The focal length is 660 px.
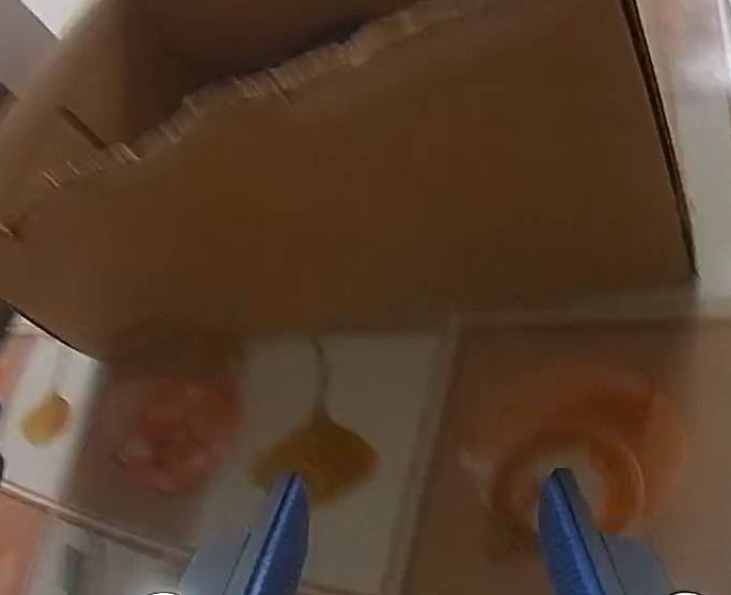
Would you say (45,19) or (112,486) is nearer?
(112,486)

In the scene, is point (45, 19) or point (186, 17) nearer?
point (186, 17)

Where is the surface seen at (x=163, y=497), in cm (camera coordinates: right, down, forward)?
(-8.6, 8.3, 25.9)

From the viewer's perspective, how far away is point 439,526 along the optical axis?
0.191 meters

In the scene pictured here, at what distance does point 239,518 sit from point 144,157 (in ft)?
0.437

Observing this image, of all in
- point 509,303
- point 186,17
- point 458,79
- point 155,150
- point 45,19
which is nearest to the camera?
point 458,79

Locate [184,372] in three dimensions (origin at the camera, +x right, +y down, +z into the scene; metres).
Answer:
(-0.084, 0.034, 0.294)

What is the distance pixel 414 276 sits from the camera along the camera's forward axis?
0.706 ft

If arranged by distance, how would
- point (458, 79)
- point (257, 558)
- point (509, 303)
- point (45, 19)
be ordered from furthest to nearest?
point (45, 19)
point (509, 303)
point (458, 79)
point (257, 558)

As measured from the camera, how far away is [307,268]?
22.3 cm

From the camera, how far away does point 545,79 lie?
13.5 cm

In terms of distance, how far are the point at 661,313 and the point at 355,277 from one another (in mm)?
101

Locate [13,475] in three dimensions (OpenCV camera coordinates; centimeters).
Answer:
(-20.9, 10.1, 33.5)

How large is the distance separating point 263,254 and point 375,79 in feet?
0.294

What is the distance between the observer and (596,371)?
190 mm

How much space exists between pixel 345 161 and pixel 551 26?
2.68 inches

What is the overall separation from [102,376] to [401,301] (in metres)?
0.188

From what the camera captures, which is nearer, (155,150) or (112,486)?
(155,150)

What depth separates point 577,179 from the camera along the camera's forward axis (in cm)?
15.9

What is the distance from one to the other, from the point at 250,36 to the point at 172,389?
236mm

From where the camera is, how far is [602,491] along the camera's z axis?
0.169m

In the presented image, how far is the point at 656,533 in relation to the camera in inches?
6.08

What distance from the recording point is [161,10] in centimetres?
38.3
